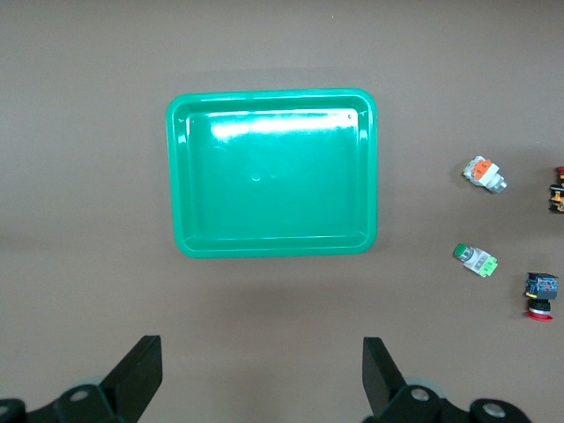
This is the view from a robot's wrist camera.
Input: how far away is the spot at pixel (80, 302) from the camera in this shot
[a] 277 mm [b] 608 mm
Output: [b]
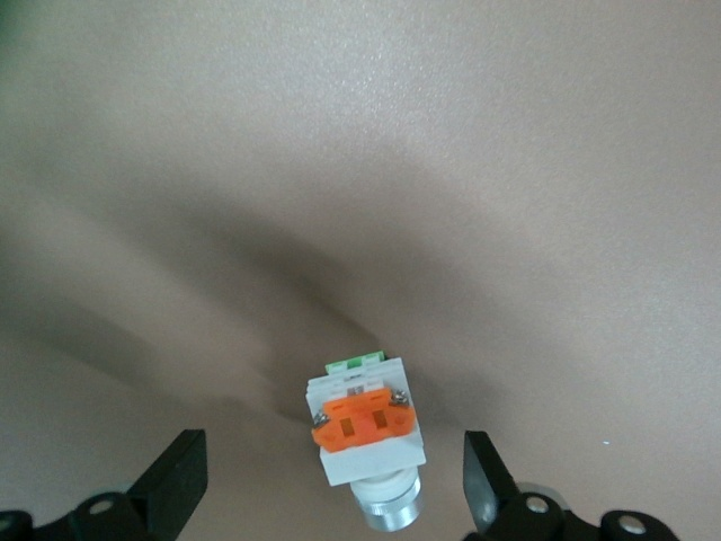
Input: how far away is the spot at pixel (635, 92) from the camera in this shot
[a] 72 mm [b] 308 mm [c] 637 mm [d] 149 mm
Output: [d]
